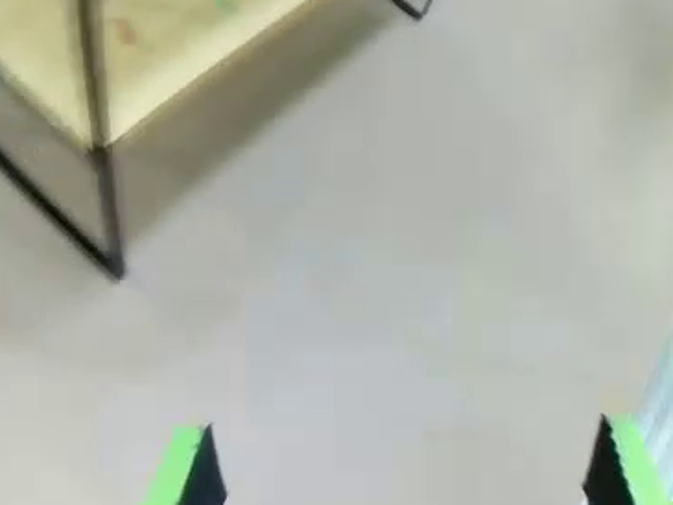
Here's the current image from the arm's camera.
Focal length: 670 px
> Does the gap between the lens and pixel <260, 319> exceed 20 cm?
yes
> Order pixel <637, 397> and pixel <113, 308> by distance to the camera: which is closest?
pixel <113, 308>
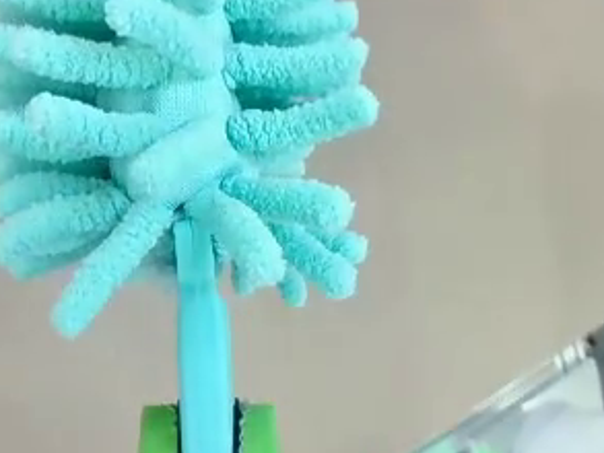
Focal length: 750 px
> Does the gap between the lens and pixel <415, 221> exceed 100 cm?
no
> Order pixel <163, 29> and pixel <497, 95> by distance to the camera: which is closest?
pixel <163, 29>
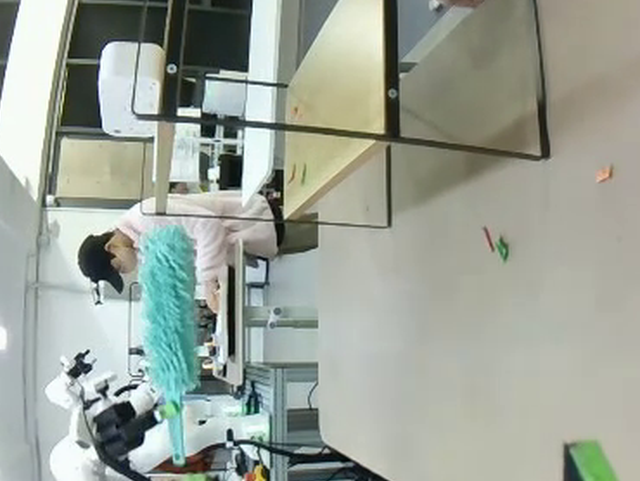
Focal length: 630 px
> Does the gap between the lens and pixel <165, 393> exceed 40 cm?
yes
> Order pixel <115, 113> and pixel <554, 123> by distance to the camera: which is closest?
pixel <554, 123>
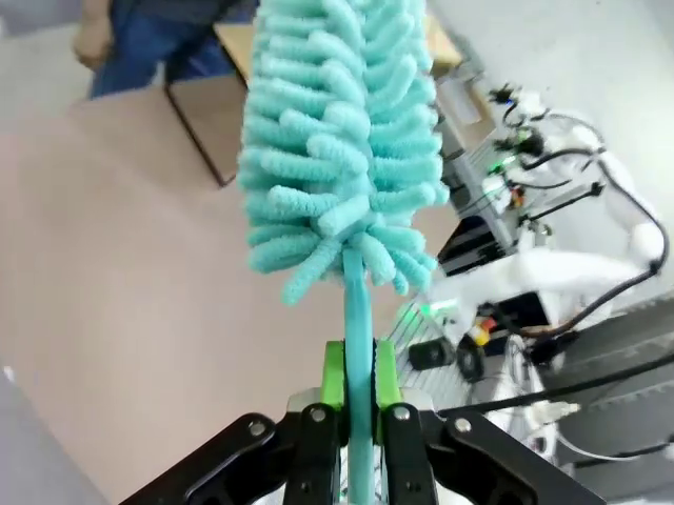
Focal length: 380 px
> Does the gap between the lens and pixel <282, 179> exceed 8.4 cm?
yes
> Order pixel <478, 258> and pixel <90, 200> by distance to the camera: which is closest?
pixel <90, 200>
